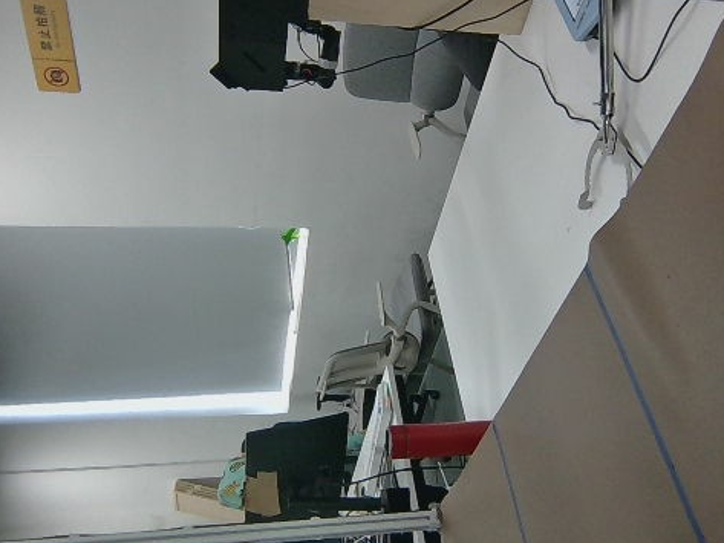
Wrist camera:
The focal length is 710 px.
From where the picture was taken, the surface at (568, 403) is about 0.91 m away.
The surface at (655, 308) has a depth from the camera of 0.72 m.
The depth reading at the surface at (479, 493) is 1.23 m.
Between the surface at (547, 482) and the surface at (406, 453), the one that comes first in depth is the surface at (547, 482).
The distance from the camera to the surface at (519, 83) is 1.29 m.
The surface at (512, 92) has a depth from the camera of 1.33 m.
